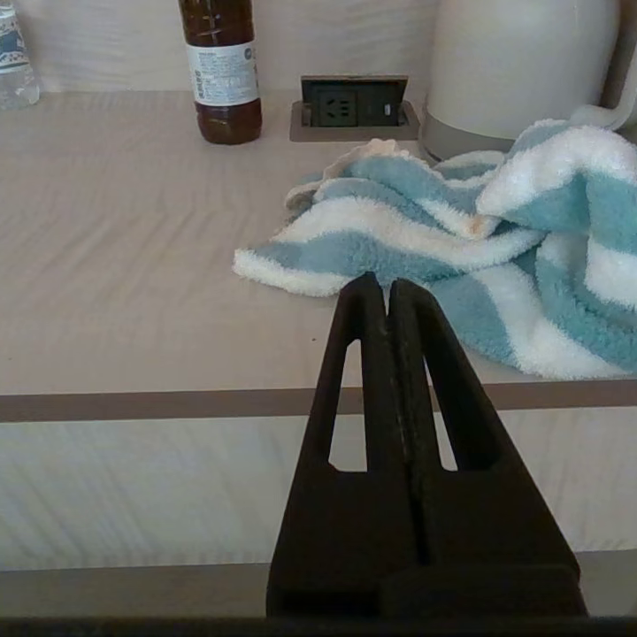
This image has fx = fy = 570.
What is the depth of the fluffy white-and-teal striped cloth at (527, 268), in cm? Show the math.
Real size ≈ 12.2 cm
Opposite edges: (496, 360), (576, 126)
Size in pixels = √((576 − 496)² + (360 − 126)²) = 247 px
Depth = focal length × real size / size in pixels = 570 × 12.2 / 247 = 28.2 cm
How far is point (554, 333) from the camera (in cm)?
29.4
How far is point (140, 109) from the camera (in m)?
0.65
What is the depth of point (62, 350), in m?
0.32
